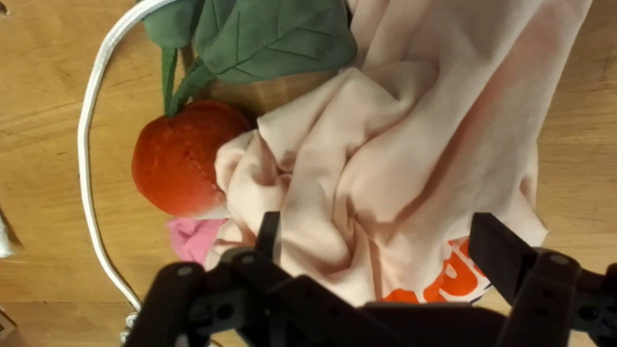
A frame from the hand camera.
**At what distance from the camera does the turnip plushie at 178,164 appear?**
7.4 inches.

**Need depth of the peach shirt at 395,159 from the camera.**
6.9 inches.

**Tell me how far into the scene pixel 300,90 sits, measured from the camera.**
8.8 inches.

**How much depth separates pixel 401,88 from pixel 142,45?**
2.8 inches.

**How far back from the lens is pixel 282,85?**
8.8 inches.

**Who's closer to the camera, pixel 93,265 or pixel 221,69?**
Pixel 221,69.

